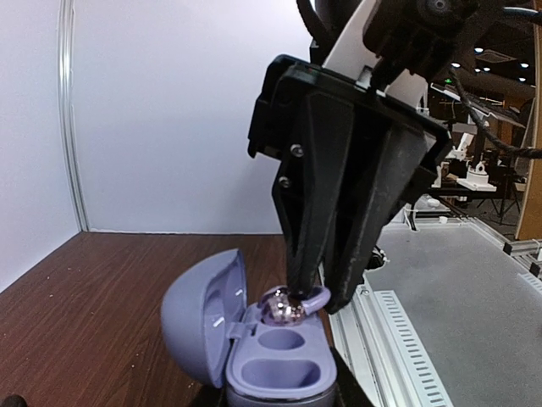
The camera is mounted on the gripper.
Question: Depth reading at the charging case at x=197, y=315, in cm? Answer in a sentence.
Answer: The scene depth at the charging case at x=197, y=315 is 5.6 cm.

Question: Compare the depth of the point at x=124, y=309 and the point at x=79, y=188. Which is farther? Answer in a sentence.
Answer: Of the pair the point at x=124, y=309 and the point at x=79, y=188, the one farther out is the point at x=79, y=188.

Question: depth from camera for the point at x=120, y=193
I need it in cm. Answer in a sentence.
Answer: Relative to the camera, the point at x=120, y=193 sits at a depth of 77.3 cm.

Question: What's the length of the vector from the point at x=124, y=309 to the charging case at x=197, y=315, in cm? Answer in a sentence.
Answer: The estimated distance from the charging case at x=197, y=315 to the point at x=124, y=309 is 47.3 cm.

Question: Determine the distance from the point at x=79, y=188 to the point at x=320, y=188. I need it in cm. Answer in a sentence.
Answer: The distance separating the point at x=79, y=188 and the point at x=320, y=188 is roughly 93.7 cm.

Question: What is the direct line distance between the point at x=214, y=209 and the point at x=302, y=288, in cm? Answer in a sentence.
Answer: Taking depth into account, the point at x=214, y=209 and the point at x=302, y=288 are 72.4 cm apart.

